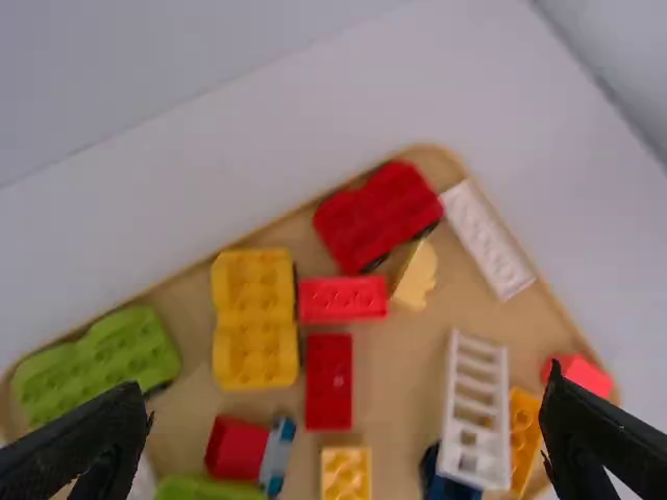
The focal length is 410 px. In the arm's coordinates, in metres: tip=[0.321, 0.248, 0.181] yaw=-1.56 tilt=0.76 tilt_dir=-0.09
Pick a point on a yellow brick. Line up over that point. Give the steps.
Yellow brick: at (344, 474)
Going straight down, the gripper lands at: (317, 387)
Error right in the picture ≈ 0.018 m
Error up in the picture ≈ -0.053 m
Picture right, in the arm's axes = (cos(yaw), sin(yaw)) = (cos(-1.56), sin(-1.56)) = (0.011, -1.000)
Picture up, in the arm's axes = (-sin(yaw), cos(yaw)) = (1.000, 0.011)
Move = error right × picture right + error up × picture up = 0.018 × (0.011, -1.000) + (-0.053) × (1.000, 0.011) = (-0.053, -0.019) m
New position = tip + move = (0.321, 0.248) + (-0.053, -0.019) = (0.268, 0.229) m
Distance to move = √((-0.053)² + (-0.019)²) = 0.056 m
Lined up before the move (within 0.02 m)? 0.056 ≥ 0.02, so no
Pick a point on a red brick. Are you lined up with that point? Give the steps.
Red brick: at (330, 382)
Going straight down, the gripper lands at: (317, 387)
Error right in the picture ≈ 0.009 m
Error up in the picture ≈ 0.004 m
Picture right, in the arm's axes = (cos(yaw), sin(yaw)) = (cos(-1.56), sin(-1.56)) = (0.011, -1.000)
Picture up, in the arm's axes = (-sin(yaw), cos(yaw)) = (1.000, 0.011)
Move = error right × picture right + error up × picture up = 0.009 × (0.011, -1.000) + 0.004 × (1.000, 0.011) = (0.004, -0.009) m
New position = tip + move = (0.321, 0.248) + (0.004, -0.009) = (0.325, 0.239) m
Distance to move = √(0.004² + (-0.009)²) = 0.010 m
Lined up (within 0.02 m)? 0.010 < 0.02, so yes
